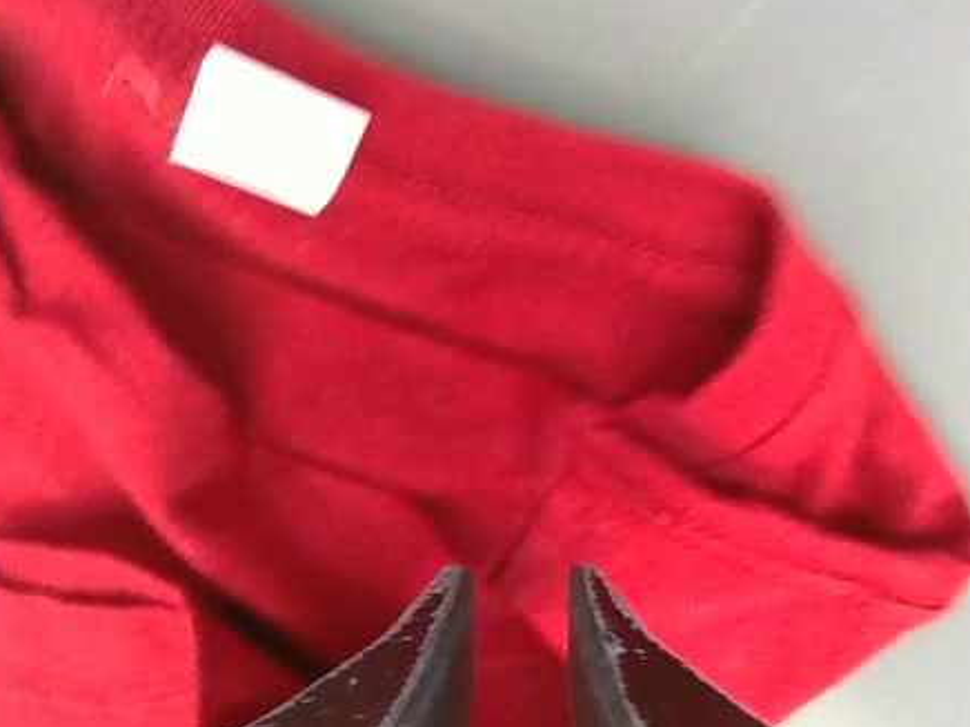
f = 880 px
What width must the gripper clear to close on the white label at (270, 130)?
1) 10.3 cm
2) 5.2 cm
3) 2.7 cm
4) 20.1 cm
Answer: 3) 2.7 cm
Please compare the red cloth at (274, 412) and the white label at (270, 130) and say which is nearer to the camera.
1) the white label
2) the red cloth
Answer: 1) the white label
How distant is the white label at (270, 130) from the red cloth at (274, 412)?
1) 0.7 cm
2) 5.9 cm
3) 3.0 cm
4) 1.5 cm
Answer: 2) 5.9 cm
